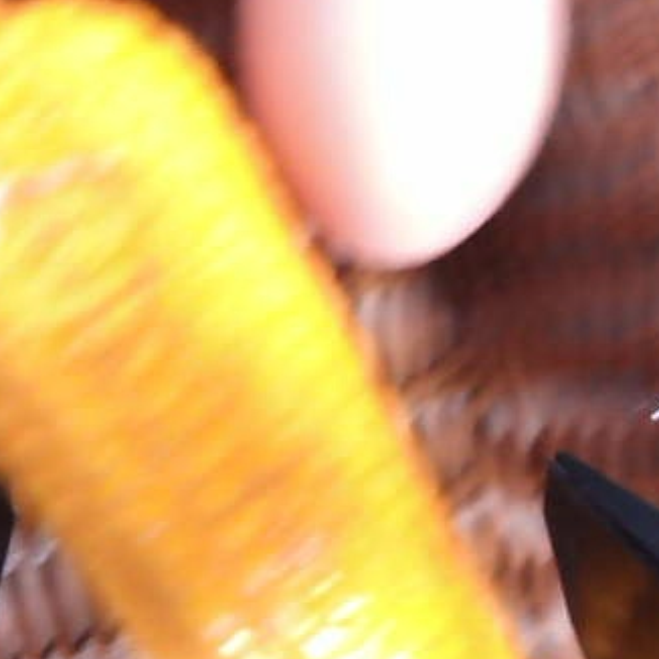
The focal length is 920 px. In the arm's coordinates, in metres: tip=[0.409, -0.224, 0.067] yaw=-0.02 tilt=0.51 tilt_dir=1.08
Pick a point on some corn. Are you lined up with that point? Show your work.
Corn: at (164, 447)
Where the gripper would land: (289, 484)
Offset right in the image: about -0.019 m
Offset up in the image: about 0.008 m
Image right, in the arm's axes = (cos(yaw), sin(yaw)) = (cos(-0.02), sin(-0.02)) = (1.000, -0.020)
Image up, in the arm's axes = (-sin(yaw), cos(yaw)) = (0.020, 1.000)
Move = offset right * image right + offset up * image up = -0.019 * (1.000, -0.020) + 0.008 * (0.020, 1.000) = (-0.019, 0.008) m
Target = tip + move = (0.409, -0.224) + (-0.019, 0.008) = (0.390, -0.216) m
Length of the move = sqrt((-0.019)^2 + 0.008^2) = 0.021 m
Lined up (within 0.02 m)? 0.021 >= 0.02, so no
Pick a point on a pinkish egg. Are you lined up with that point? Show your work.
Pinkish egg: at (405, 33)
Where the gripper would land: (289, 484)
Offset right in the image: about 0.012 m
Offset up in the image: about 0.058 m
Image right, in the arm's axes = (cos(yaw), sin(yaw)) = (cos(-0.02), sin(-0.02)) = (1.000, -0.020)
Image up, in the arm's axes = (-sin(yaw), cos(yaw)) = (0.020, 1.000)
Move = offset right * image right + offset up * image up = 0.012 * (1.000, -0.020) + 0.058 * (0.020, 1.000) = (0.013, 0.058) m
Target = tip + move = (0.409, -0.224) + (0.013, 0.058) = (0.422, -0.166) m
Length of the move = sqrt(0.013^2 + 0.058^2) = 0.059 m
Lined up (within 0.02 m)? 0.059 >= 0.02, so no
